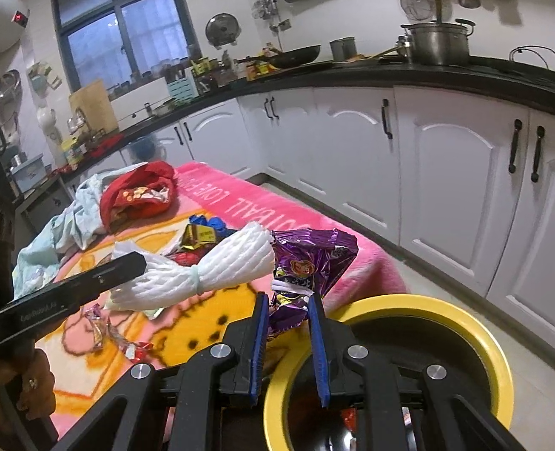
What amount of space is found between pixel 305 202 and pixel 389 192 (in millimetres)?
738

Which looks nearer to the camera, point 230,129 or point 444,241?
point 444,241

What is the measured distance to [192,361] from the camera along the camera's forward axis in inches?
2.79

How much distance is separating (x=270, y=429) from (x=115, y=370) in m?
0.204

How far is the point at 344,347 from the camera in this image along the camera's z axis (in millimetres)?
80

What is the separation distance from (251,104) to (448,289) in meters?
1.407

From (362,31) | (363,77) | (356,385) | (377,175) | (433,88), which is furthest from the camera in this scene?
(362,31)

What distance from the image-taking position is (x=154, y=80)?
1.725 metres

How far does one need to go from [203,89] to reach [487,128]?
200.8cm

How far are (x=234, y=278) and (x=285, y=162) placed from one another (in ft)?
4.393

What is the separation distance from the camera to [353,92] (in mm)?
748

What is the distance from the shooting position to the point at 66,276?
0.479 metres

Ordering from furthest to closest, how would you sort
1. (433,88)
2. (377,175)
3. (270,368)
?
1. (377,175)
2. (433,88)
3. (270,368)

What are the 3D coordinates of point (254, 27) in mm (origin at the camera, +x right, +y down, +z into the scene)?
(-221, -1744, 1814)

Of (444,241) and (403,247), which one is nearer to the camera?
(444,241)

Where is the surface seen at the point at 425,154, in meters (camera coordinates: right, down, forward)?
(0.409, -0.203, 0.624)

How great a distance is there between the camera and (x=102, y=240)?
573 mm

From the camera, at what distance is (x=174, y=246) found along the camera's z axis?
37.5 cm

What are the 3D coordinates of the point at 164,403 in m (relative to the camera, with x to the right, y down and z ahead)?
(-0.036, 0.055, 0.063)

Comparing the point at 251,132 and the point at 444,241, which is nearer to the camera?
the point at 444,241

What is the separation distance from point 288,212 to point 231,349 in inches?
14.54

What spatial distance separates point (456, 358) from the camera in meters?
0.242

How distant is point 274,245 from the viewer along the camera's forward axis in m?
0.135
